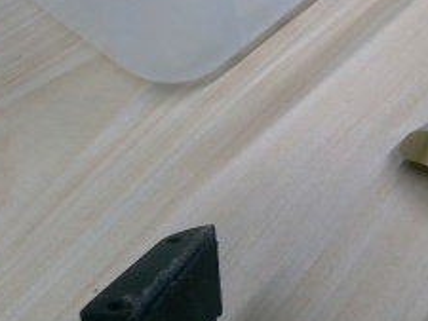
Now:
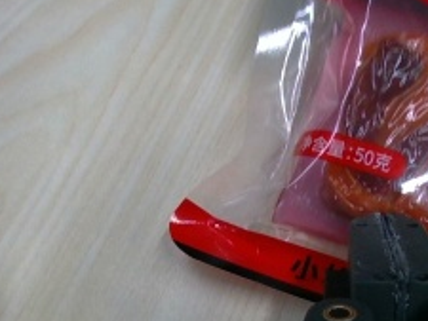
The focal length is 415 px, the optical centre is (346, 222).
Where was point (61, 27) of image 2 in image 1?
out of view
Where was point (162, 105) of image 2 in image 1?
out of view
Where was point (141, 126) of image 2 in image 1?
out of view
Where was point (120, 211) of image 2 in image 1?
out of view
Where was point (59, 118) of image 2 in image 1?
out of view
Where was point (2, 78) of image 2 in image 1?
out of view
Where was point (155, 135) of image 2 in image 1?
out of view
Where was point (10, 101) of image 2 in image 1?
out of view
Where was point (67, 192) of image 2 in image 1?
out of view
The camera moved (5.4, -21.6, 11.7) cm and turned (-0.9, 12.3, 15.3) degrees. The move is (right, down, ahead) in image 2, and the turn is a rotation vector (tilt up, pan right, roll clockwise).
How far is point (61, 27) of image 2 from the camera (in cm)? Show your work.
In image 1: out of view, so can't triangulate
Depth by eye ≈ 14.5 cm
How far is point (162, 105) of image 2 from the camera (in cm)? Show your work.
In image 1: out of view, so can't triangulate
Depth by eye ≈ 13.5 cm
